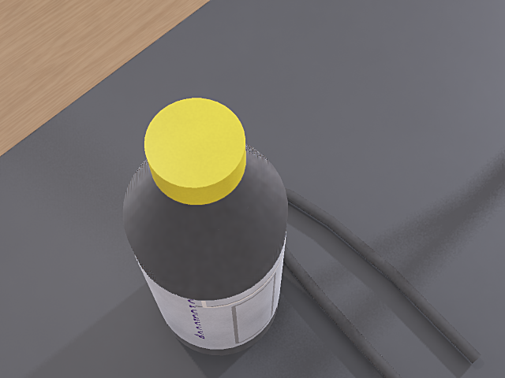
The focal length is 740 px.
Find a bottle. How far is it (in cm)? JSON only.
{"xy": [207, 227], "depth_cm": 23.8}
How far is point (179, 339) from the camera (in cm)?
36.5
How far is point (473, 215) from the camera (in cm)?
39.4
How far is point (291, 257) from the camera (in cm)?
37.7
